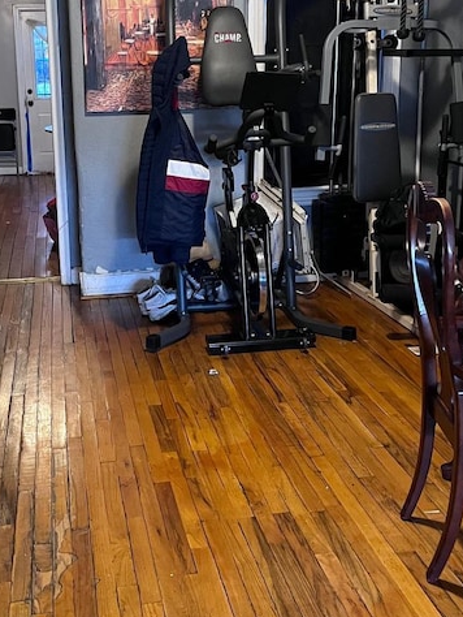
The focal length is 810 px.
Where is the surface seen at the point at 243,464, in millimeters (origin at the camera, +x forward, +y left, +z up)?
(2946, -41, -553)

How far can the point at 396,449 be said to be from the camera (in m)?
3.05

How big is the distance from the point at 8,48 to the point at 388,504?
8637 mm

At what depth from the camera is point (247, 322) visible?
401cm

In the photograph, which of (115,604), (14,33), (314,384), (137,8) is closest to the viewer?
(115,604)

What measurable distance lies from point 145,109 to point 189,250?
3.68 ft

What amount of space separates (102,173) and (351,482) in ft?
8.63

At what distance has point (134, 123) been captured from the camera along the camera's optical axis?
469cm

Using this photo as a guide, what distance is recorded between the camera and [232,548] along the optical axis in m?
2.46

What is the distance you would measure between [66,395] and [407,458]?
1.46 m

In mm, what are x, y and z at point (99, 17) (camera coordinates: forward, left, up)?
(4490, 750, 1655)

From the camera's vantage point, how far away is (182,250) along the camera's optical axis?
157 inches

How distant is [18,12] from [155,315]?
6.74 m

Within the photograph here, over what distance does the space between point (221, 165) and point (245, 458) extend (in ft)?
7.72

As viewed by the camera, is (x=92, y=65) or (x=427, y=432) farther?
(x=92, y=65)

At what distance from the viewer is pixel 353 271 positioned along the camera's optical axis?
501cm

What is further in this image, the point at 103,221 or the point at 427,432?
the point at 103,221

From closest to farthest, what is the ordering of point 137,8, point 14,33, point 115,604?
1. point 115,604
2. point 137,8
3. point 14,33

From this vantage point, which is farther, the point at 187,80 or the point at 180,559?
the point at 187,80

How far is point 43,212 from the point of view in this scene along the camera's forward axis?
24.8 feet

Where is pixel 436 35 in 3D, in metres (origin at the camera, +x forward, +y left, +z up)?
(4.85, -1.22, 1.62)

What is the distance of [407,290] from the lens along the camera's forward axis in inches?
170

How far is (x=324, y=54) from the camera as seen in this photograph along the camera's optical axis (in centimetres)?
426
